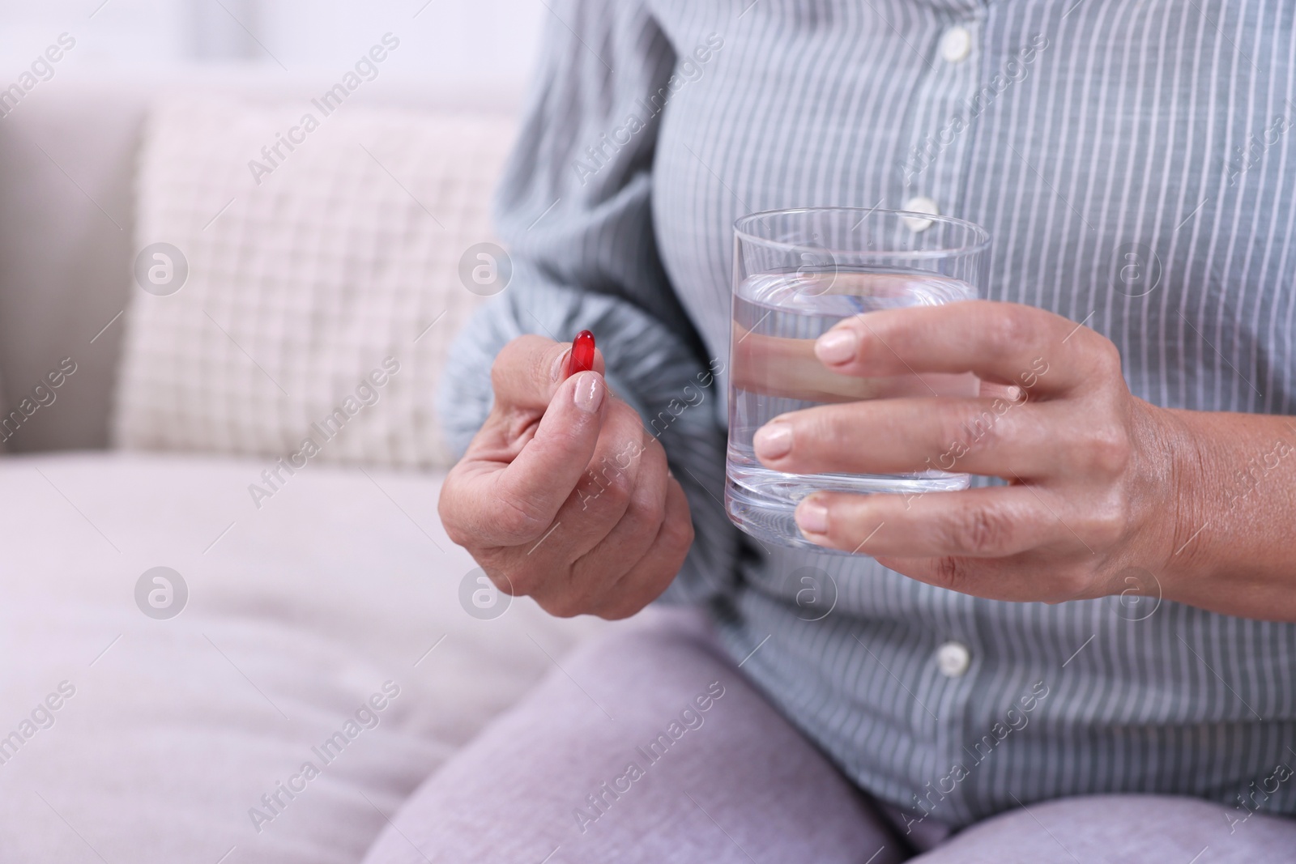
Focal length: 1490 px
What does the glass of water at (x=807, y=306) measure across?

approximately 85 millimetres

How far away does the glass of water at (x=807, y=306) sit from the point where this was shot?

approximately 480 millimetres

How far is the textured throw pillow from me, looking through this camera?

approximately 1119 millimetres

